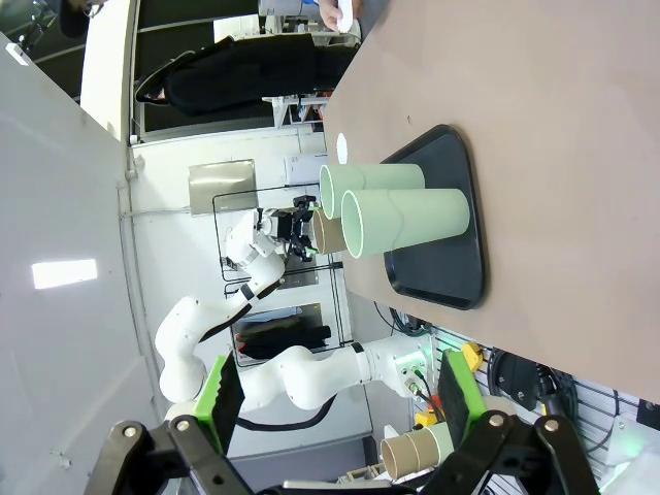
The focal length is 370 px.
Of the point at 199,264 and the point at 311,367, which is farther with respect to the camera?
the point at 199,264

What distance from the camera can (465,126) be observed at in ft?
1.491

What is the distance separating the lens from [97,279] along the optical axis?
291.2 centimetres

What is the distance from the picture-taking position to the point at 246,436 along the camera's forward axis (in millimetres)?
4153

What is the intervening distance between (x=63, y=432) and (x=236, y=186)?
3114 mm

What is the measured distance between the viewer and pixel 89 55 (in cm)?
331.9

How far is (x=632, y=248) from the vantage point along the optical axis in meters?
0.243

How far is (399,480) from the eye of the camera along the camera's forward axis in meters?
0.654

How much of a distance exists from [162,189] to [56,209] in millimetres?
1805

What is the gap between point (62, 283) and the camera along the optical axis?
2.275 metres

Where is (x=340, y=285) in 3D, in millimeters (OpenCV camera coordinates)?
(90, 324, 4201)

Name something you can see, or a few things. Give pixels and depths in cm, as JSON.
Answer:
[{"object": "tray", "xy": [438, 263], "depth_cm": 58.2}]

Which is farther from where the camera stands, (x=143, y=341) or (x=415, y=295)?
(x=143, y=341)

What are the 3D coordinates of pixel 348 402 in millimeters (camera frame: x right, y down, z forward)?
(193, 1849, 4503)

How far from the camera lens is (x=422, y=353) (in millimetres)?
963

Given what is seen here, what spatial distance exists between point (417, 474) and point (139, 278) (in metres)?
4.068

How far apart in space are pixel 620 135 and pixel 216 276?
418.0 cm

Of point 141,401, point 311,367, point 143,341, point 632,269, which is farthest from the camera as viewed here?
point 143,341
